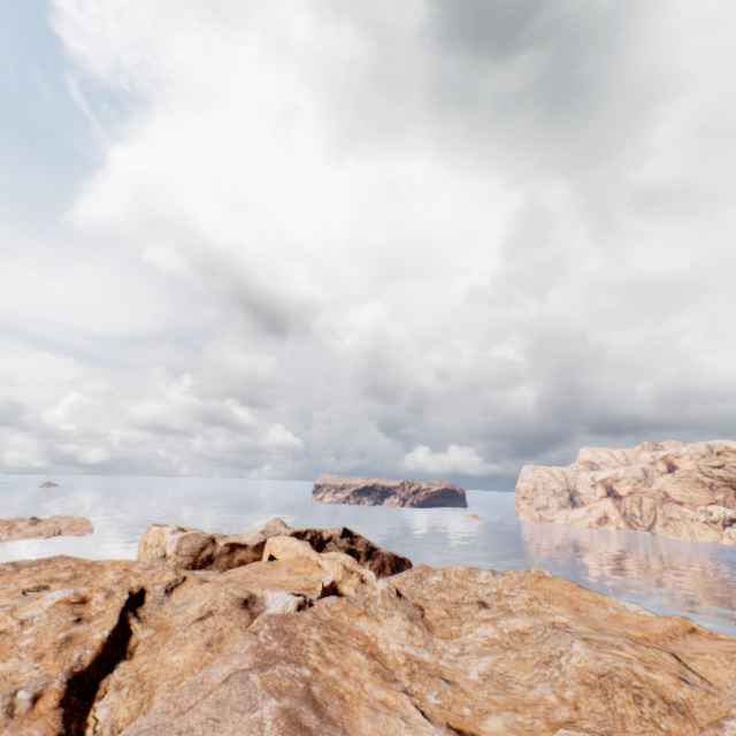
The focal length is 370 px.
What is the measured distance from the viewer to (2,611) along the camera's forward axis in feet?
92.4

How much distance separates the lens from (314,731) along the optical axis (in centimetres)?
1556

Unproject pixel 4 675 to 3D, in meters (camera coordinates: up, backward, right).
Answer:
(-17.82, -21.31, -21.08)

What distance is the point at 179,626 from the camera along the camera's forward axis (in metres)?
29.6

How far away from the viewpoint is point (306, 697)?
17.6m

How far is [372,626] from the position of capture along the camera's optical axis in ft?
93.2

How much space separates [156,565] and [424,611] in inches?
1672

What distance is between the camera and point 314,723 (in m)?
16.0

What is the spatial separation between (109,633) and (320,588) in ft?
64.5

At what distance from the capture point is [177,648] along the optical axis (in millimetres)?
26000

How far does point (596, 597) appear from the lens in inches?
1395

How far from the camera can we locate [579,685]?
1958 cm

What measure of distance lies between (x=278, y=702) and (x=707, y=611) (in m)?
87.4

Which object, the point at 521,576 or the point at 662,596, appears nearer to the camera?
the point at 521,576

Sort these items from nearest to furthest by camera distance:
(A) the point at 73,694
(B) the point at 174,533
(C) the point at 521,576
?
1. (A) the point at 73,694
2. (C) the point at 521,576
3. (B) the point at 174,533

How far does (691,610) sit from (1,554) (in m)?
138

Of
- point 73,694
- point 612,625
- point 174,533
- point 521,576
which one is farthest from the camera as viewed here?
point 174,533

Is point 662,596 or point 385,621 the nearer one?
point 385,621

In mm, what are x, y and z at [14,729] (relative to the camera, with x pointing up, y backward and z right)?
(-17368, -17672, -16982)

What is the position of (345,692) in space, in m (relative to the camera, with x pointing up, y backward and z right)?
(-16.69, -18.91, -1.15)

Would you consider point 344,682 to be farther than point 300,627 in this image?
No

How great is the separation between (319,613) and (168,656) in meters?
10.4

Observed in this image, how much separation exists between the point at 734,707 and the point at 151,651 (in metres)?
34.4
